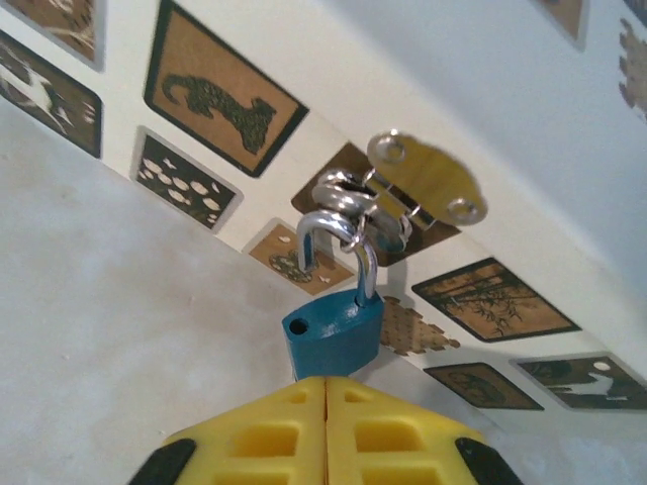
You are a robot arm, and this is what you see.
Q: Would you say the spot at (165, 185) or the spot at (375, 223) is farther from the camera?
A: The spot at (165, 185)
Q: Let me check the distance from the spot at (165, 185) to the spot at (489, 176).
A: 8.4 cm
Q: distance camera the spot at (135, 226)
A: 11.1 cm
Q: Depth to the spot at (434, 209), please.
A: 6.9 cm
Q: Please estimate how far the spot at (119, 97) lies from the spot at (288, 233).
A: 4.9 cm
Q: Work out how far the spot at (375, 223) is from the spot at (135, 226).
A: 7.0 cm
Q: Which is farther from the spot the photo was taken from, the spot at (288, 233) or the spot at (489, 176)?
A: The spot at (288, 233)
